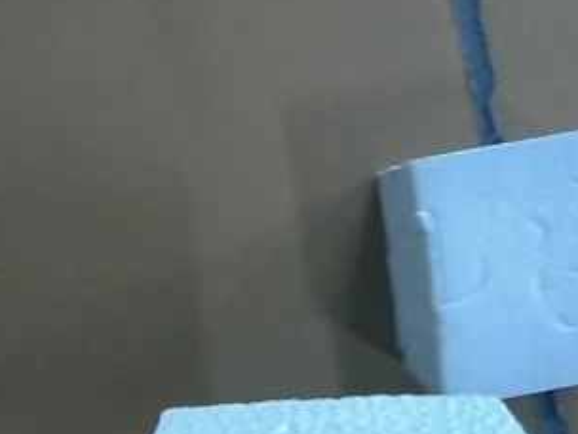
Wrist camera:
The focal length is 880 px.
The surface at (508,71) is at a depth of 28cm.
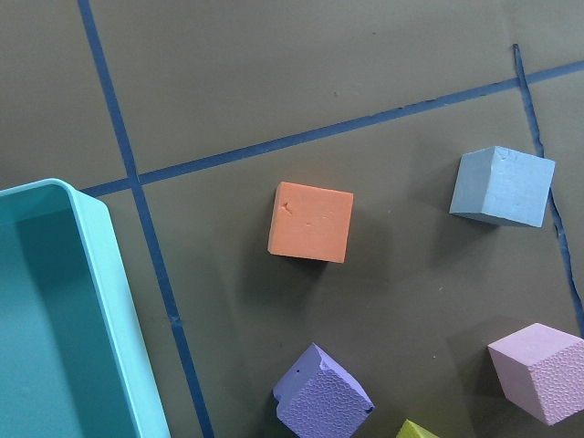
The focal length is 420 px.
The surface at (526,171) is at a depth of 38cm.
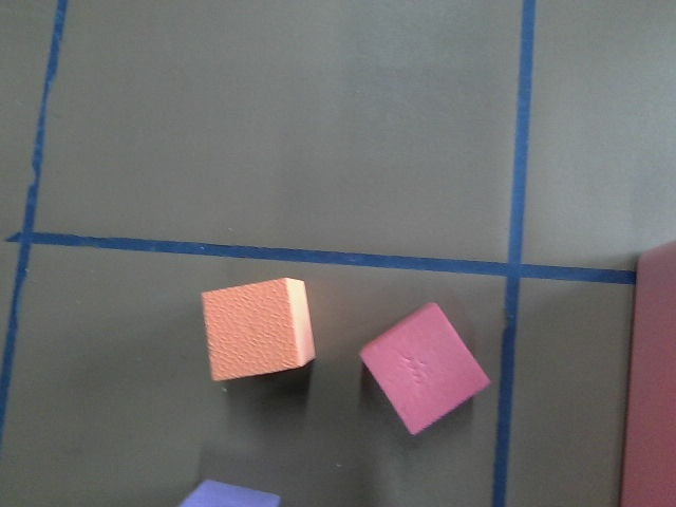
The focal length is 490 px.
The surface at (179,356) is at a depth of 39cm.
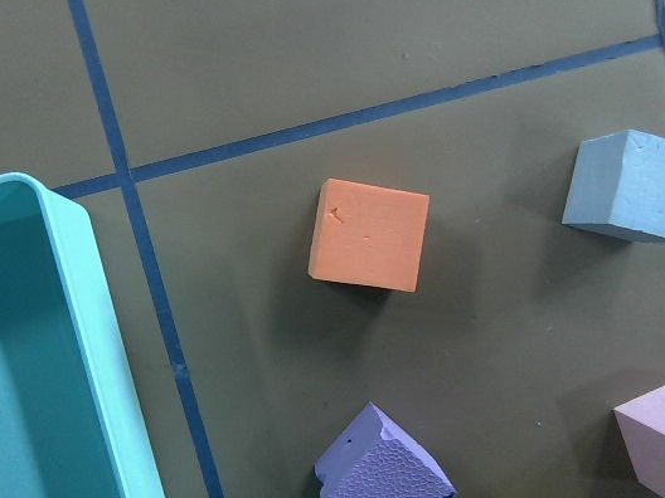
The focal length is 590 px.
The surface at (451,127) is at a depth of 41cm.
